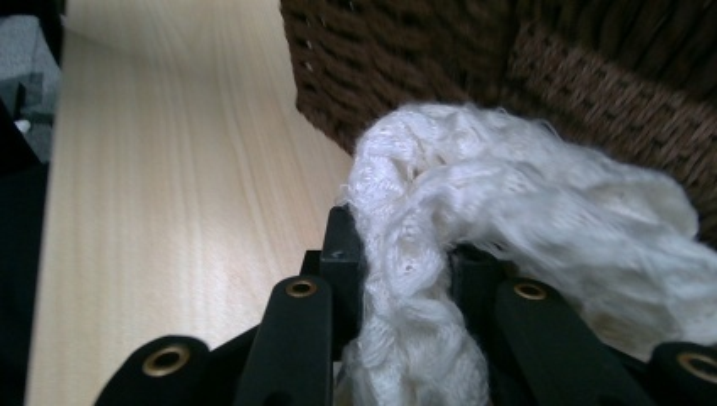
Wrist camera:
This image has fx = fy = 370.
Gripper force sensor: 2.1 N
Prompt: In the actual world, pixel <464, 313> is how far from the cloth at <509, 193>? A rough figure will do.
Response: approximately 26 mm

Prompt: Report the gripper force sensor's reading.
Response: The gripper force sensor reads 2.1 N.

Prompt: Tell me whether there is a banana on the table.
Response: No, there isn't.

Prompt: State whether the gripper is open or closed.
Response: The gripper is partly open, with its jaws on either side of the white fabric.

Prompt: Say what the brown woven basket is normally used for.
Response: It is normally used for storing or carrying things.

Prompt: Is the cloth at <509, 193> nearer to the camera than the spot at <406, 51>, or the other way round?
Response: the cloth

